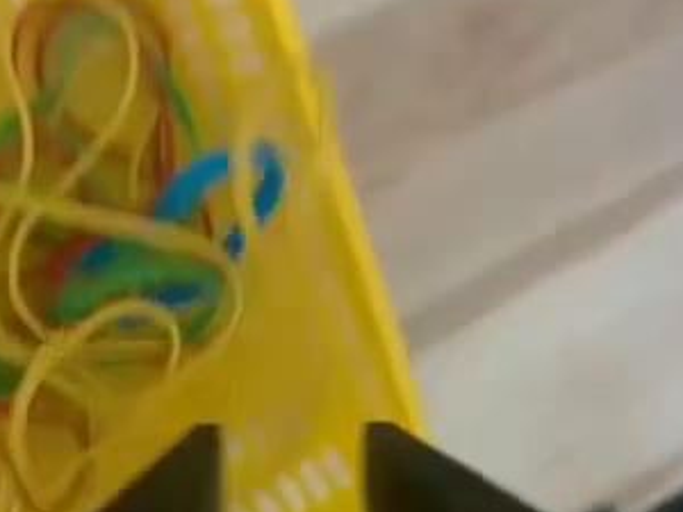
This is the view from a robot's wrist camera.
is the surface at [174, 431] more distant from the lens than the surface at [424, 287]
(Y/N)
N

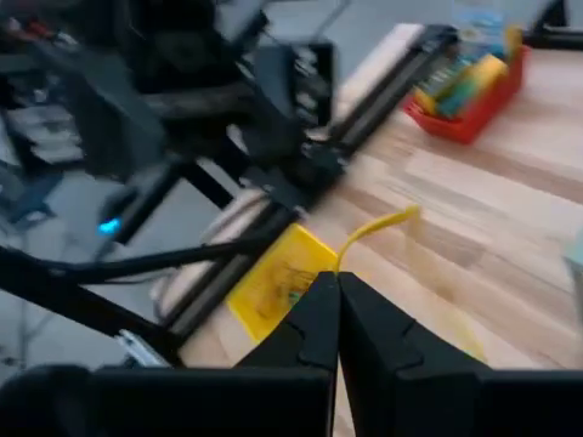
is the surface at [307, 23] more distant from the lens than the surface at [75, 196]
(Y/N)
Y

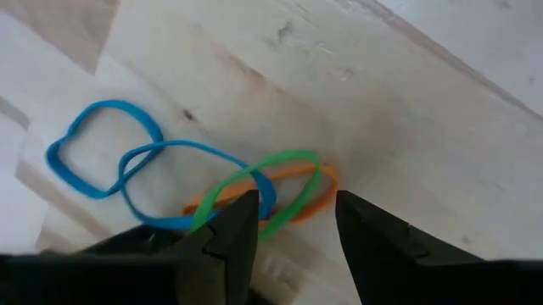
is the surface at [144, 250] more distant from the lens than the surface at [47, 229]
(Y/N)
N

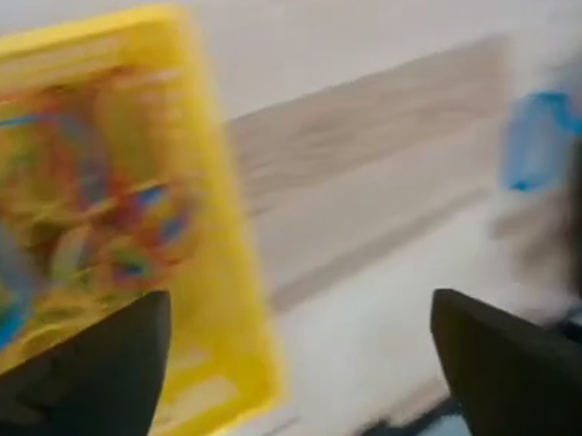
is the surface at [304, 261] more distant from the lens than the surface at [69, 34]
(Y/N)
Y

